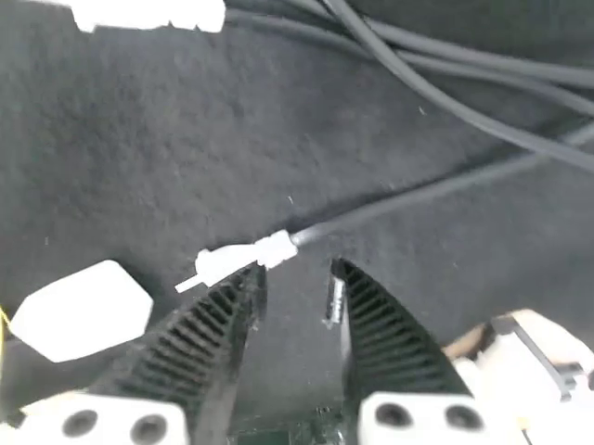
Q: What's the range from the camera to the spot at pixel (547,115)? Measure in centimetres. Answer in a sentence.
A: The spot at pixel (547,115) is at a depth of 14.7 cm.
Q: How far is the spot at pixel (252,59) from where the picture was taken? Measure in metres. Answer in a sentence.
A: From where the picture was taken, the spot at pixel (252,59) is about 0.129 m away.
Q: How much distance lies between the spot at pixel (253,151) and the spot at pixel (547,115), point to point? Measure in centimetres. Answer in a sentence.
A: The spot at pixel (547,115) lies at a distance from the spot at pixel (253,151) of about 10.4 cm.
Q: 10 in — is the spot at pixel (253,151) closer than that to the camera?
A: yes
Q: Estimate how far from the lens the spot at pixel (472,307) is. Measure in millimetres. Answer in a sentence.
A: The estimated depth of the spot at pixel (472,307) from the camera is 201 mm.
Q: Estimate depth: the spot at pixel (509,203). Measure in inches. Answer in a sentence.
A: The range from the camera to the spot at pixel (509,203) is 6.6 in.
